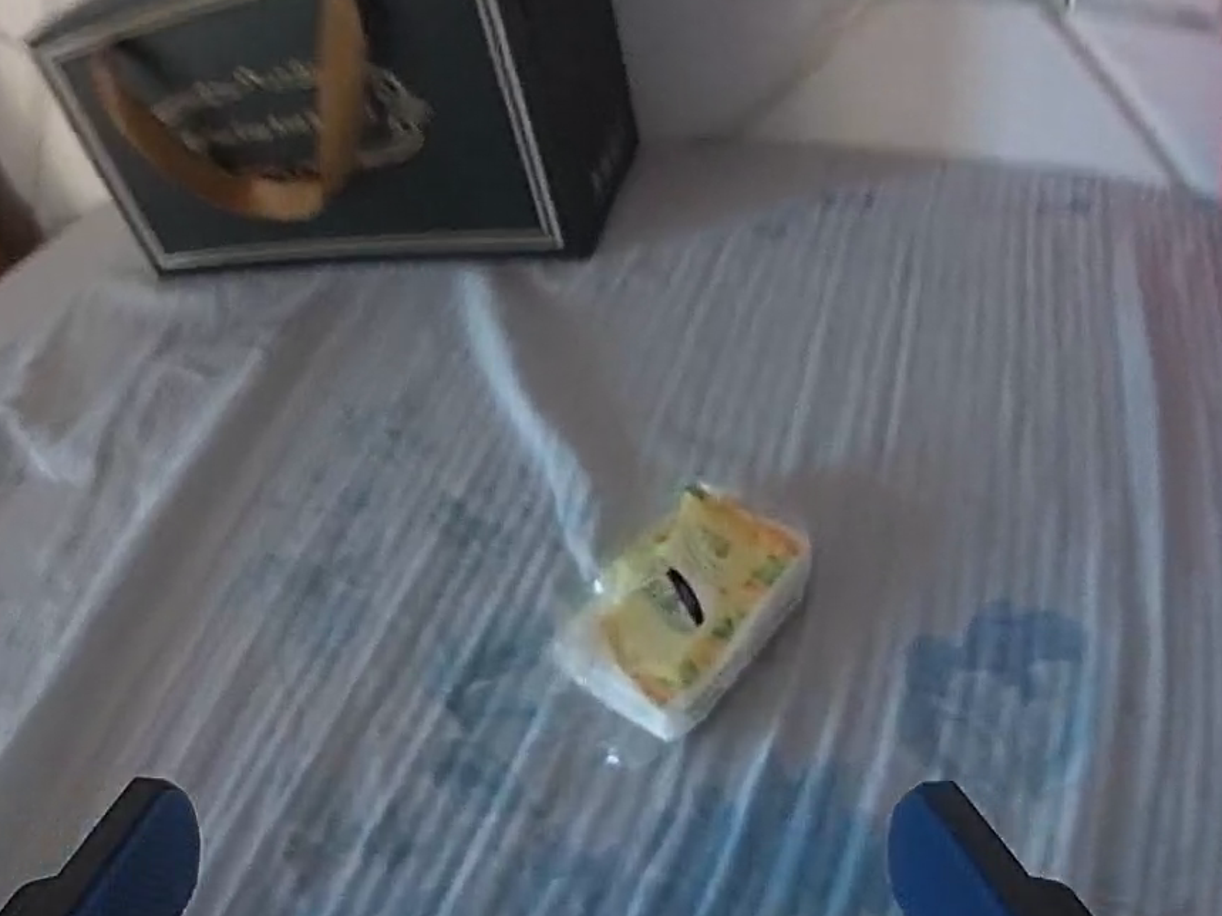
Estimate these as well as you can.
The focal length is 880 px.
Q1. I need to know which of the small yellow tissue pack and the dark box is farther from the camera.
1. the dark box
2. the small yellow tissue pack
A1. 1

Q2. Tell me if the small yellow tissue pack is wider than 11 cm.
1. Yes
2. No
A2. 2

Q3. What's the overall length of the small yellow tissue pack?
1. 11.2 cm
2. 7.3 cm
A3. 2

